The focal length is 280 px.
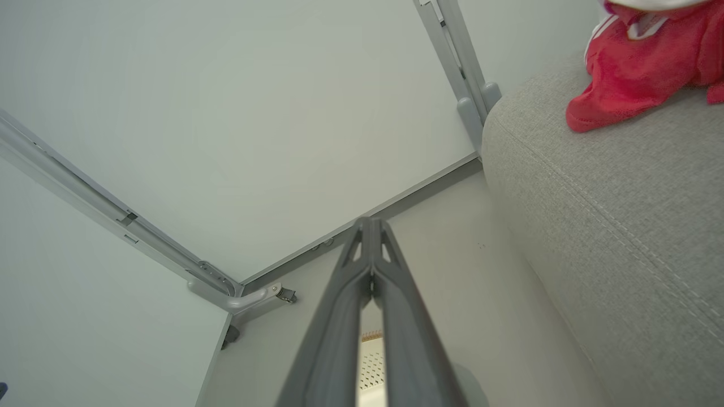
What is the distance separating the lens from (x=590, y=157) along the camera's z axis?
241 mm

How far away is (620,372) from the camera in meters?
0.22

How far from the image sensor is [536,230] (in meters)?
0.30

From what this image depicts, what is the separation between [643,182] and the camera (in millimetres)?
197

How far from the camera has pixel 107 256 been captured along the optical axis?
67.3 centimetres

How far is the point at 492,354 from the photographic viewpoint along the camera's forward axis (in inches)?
18.86

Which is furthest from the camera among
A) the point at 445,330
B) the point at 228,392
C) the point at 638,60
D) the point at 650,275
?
the point at 228,392

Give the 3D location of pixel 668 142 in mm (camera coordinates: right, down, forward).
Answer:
(229, -46, 196)

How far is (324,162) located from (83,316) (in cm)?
65.0

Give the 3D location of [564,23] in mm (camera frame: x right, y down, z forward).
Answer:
(457, -406, 601)

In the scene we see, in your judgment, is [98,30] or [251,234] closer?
[98,30]

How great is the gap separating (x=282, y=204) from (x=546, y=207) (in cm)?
70.5

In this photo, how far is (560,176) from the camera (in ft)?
0.86

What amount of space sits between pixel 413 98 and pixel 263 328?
0.82 m

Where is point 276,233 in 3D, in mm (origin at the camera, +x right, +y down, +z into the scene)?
(-275, 96, 899)

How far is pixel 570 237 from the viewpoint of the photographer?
244 mm

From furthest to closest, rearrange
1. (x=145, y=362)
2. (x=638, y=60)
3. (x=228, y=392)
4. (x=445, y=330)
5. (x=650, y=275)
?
(x=228, y=392), (x=145, y=362), (x=445, y=330), (x=638, y=60), (x=650, y=275)

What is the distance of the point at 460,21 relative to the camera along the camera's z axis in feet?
1.96

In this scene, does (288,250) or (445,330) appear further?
(288,250)

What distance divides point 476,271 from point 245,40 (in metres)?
0.72

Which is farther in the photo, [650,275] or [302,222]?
[302,222]

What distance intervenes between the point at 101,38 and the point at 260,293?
0.76 m

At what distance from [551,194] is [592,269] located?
8.1 cm
